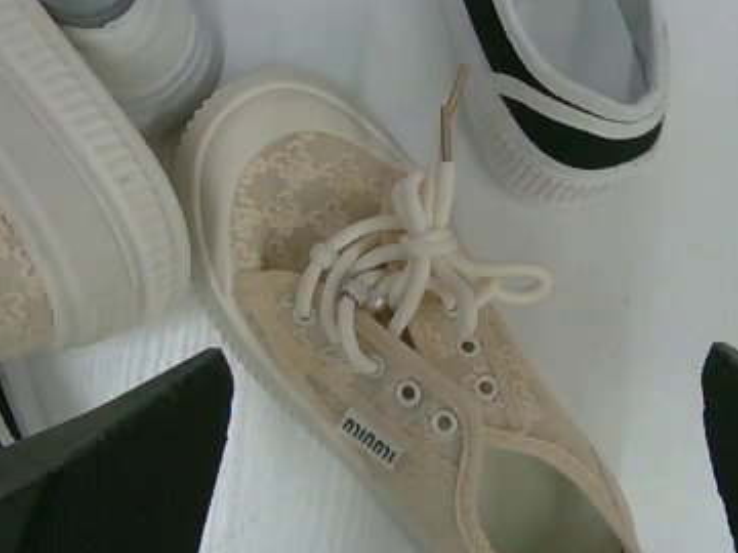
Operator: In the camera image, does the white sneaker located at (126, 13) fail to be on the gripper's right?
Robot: yes
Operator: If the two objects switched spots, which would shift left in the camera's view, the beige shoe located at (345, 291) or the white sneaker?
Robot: the beige shoe
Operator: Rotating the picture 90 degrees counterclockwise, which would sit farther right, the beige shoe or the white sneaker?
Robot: the beige shoe
